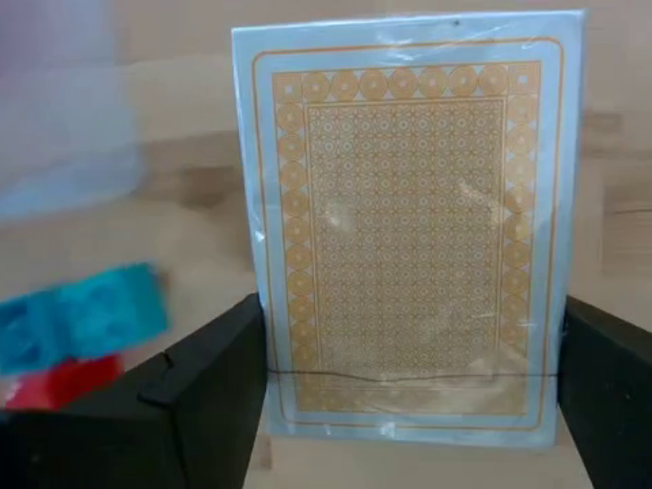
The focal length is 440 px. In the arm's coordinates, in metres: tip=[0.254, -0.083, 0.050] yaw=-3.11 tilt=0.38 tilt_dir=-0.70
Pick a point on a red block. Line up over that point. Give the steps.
Red block: at (46, 389)
Where the gripper would land: (415, 318)
Error right in the image ≈ -0.156 m
Error up in the image ≈ -0.049 m
Image right, in the arm's axes = (cos(yaw), sin(yaw)) = (cos(-3.11), sin(-3.11)) = (-1.000, -0.032)
Image up, in the arm's axes = (-sin(yaw), cos(yaw)) = (0.032, -1.000)
Move = error right * image right + error up * image up = -0.156 * (-1.000, -0.032) + (-0.049) * (0.032, -1.000) = (0.154, 0.054) m
New position = tip + move = (0.254, -0.083) + (0.154, 0.054) = (0.408, -0.029) m
Distance to move = sqrt(0.154^2 + 0.054^2) = 0.163 m
Lined up before the move (within 0.02 m)? 0.163 >= 0.02, so no
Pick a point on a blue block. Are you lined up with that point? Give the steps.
Blue block: at (26, 330)
Where the gripper would land: (415, 318)
Error right in the image ≈ -0.176 m
Error up in the image ≈ -0.029 m
Image right, in the arm's axes = (cos(yaw), sin(yaw)) = (cos(-3.11), sin(-3.11)) = (-1.000, -0.032)
Image up, in the arm's axes = (-sin(yaw), cos(yaw)) = (0.032, -1.000)
Move = error right * image right + error up * image up = -0.176 * (-1.000, -0.032) + (-0.029) * (0.032, -1.000) = (0.175, 0.035) m
New position = tip + move = (0.254, -0.083) + (0.175, 0.035) = (0.429, -0.048) m
Distance to move = sqrt(0.175^2 + 0.035^2) = 0.178 m
Lined up (within 0.02 m)? 0.178 >= 0.02, so no
